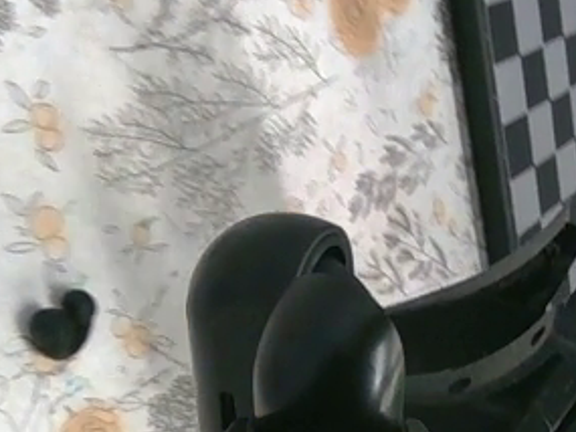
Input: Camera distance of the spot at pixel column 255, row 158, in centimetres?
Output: 39.5 cm
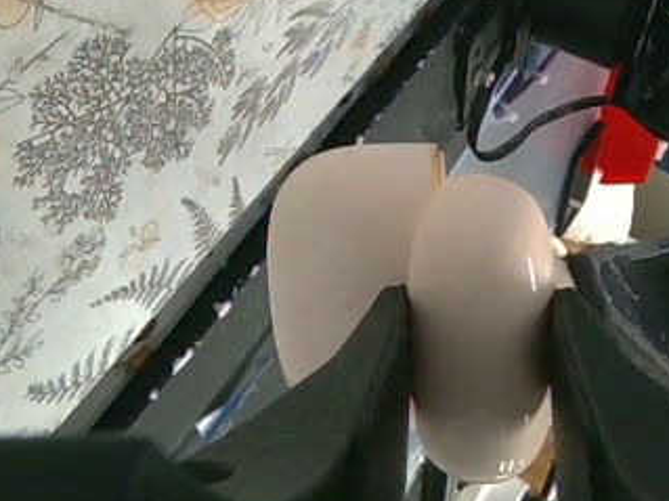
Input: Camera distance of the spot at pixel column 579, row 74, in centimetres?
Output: 78.3 cm
